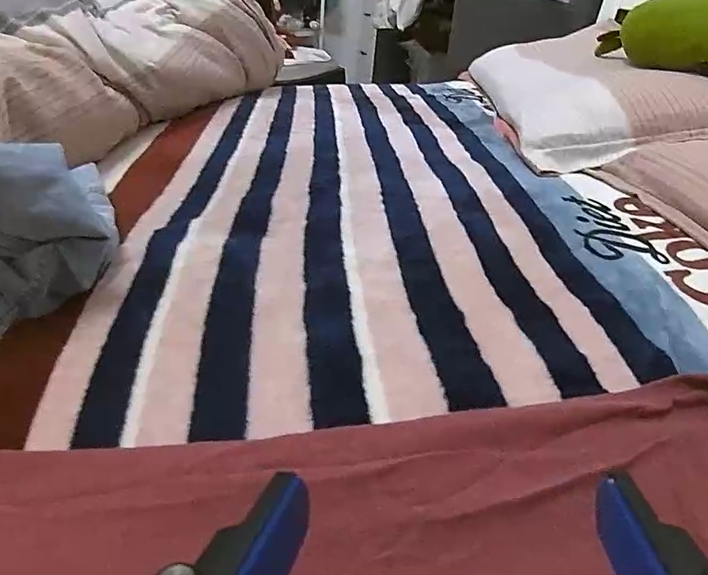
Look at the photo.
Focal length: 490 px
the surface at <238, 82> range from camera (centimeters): 85.0
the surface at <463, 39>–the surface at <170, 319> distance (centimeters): 113.7
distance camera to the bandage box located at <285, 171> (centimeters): no bandage box in view
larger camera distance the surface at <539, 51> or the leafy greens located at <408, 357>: no leafy greens visible
